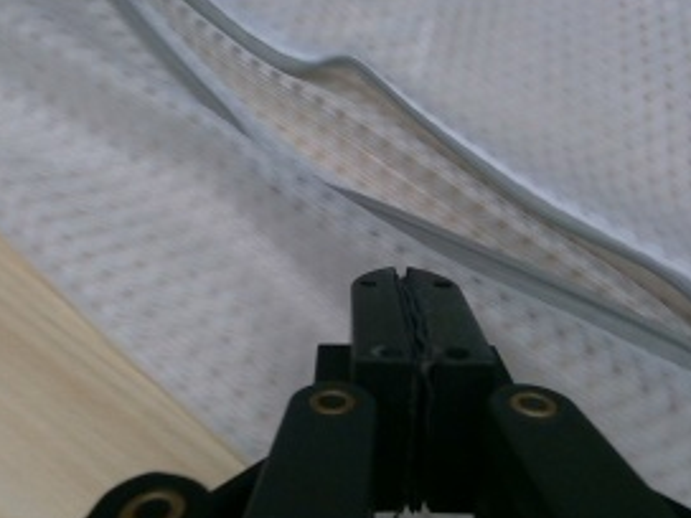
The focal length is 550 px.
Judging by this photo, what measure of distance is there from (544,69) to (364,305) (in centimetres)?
11.7

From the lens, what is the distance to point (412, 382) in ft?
0.246

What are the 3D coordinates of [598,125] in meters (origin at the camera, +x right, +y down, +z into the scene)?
(0.073, -0.038, 0.160)

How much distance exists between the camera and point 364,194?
0.456ft

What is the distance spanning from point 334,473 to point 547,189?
0.363 ft

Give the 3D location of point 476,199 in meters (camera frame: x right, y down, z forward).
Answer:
(0.033, -0.015, 0.138)

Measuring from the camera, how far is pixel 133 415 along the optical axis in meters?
0.116

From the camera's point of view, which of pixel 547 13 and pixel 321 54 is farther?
pixel 547 13

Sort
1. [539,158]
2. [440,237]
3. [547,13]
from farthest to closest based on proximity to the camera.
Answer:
[547,13]
[539,158]
[440,237]

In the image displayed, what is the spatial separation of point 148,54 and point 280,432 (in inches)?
4.80

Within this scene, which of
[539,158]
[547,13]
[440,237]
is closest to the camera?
[440,237]

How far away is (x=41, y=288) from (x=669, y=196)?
6.35 inches

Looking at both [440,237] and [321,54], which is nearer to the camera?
[440,237]

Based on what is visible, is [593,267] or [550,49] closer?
[593,267]

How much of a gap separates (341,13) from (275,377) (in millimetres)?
112

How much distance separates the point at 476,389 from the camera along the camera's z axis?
7.4cm

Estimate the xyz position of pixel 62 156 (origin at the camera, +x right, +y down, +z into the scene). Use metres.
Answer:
(-0.070, -0.026, 0.137)

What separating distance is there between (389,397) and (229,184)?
0.079 m

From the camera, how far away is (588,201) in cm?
14.6

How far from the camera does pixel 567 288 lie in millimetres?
120

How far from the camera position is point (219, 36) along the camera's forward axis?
153mm

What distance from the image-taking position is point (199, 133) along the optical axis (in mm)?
137

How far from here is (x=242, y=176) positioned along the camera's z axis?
5.31 inches
